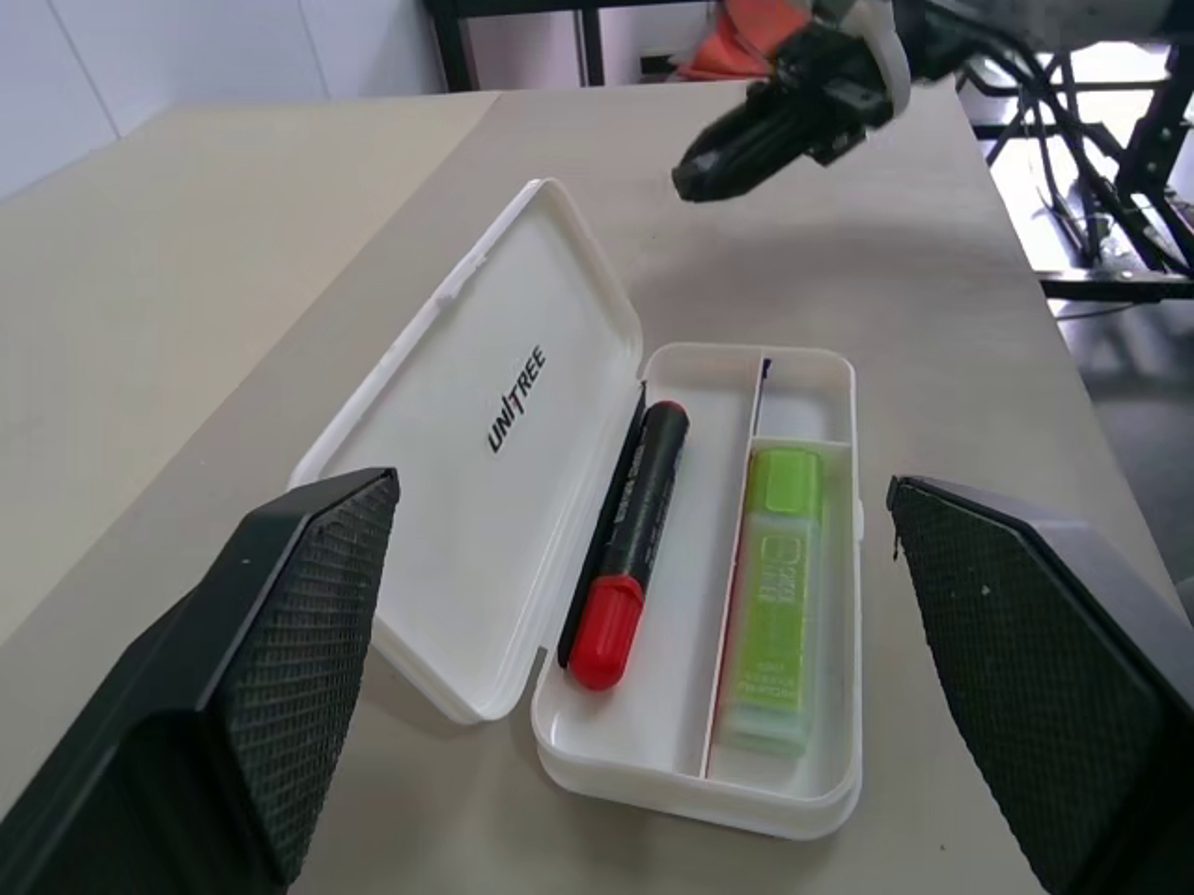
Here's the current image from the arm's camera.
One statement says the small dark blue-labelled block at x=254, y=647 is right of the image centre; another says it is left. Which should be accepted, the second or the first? the second
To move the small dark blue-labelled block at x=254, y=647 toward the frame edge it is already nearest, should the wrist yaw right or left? right
